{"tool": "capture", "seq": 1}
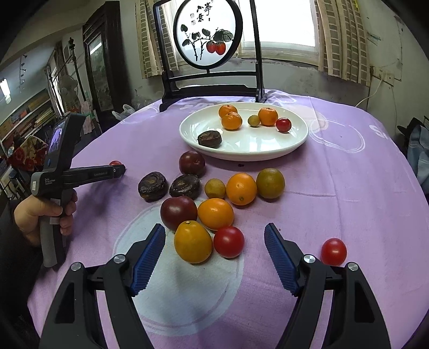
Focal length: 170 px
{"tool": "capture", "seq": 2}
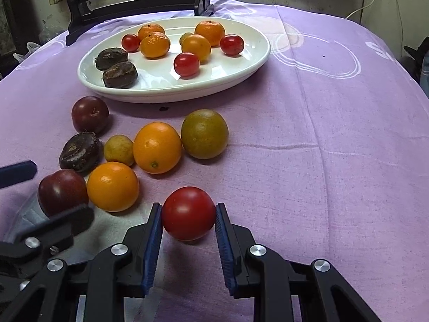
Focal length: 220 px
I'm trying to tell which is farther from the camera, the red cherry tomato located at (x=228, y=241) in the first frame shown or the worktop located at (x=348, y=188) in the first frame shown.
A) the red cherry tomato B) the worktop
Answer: B)
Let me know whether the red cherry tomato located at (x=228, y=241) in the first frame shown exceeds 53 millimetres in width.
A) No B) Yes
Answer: A)
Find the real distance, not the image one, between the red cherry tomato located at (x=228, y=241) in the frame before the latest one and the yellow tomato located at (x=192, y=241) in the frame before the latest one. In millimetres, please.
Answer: 33 millimetres
